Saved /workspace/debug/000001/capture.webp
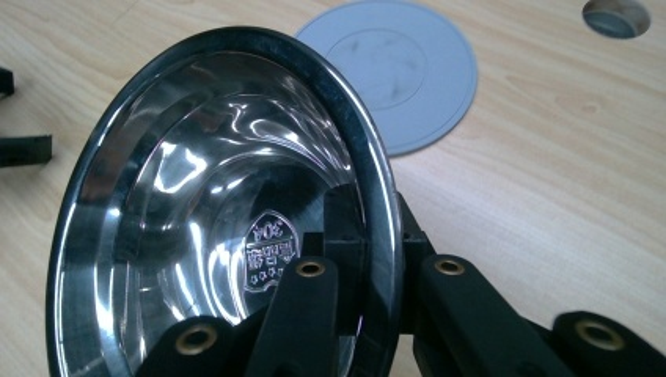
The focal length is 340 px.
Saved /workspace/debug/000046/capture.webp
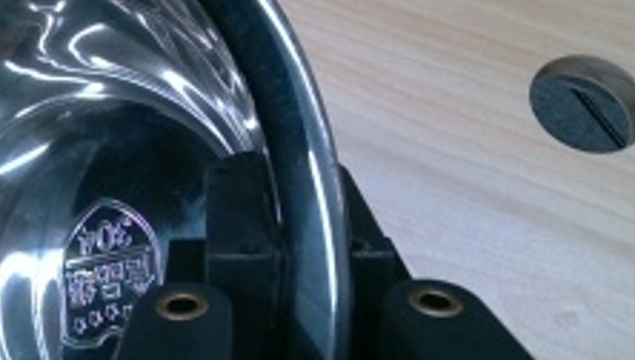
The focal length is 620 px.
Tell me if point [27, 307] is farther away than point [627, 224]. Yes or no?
no
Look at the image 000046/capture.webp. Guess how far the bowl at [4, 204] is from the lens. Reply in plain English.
155 millimetres.
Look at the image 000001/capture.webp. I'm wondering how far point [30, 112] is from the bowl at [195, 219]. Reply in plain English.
255 millimetres or so.
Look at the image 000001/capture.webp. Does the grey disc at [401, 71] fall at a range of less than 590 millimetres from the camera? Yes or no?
yes
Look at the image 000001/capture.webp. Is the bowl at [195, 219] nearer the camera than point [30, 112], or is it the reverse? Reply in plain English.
The bowl at [195, 219] is closer.
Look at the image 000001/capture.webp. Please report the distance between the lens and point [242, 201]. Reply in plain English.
Around 166 millimetres.
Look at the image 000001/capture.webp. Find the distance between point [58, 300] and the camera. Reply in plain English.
About 132 millimetres from the camera.
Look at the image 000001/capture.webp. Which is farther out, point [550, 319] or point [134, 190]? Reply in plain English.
Point [550, 319].
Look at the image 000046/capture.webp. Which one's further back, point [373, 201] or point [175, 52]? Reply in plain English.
Point [373, 201] is deeper.
